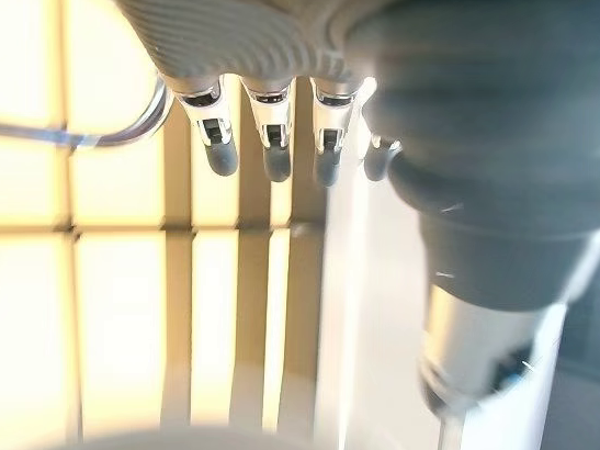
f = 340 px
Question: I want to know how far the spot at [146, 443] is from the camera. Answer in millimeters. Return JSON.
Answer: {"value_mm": 66}

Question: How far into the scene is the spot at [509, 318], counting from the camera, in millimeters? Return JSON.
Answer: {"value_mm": 72}

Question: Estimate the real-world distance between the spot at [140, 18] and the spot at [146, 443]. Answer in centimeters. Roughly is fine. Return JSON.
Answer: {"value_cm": 8}

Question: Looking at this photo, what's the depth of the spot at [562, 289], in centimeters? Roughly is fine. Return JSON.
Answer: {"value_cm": 6}

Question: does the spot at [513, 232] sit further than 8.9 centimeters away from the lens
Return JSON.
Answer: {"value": false}

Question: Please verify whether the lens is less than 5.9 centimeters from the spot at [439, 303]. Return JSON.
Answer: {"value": false}

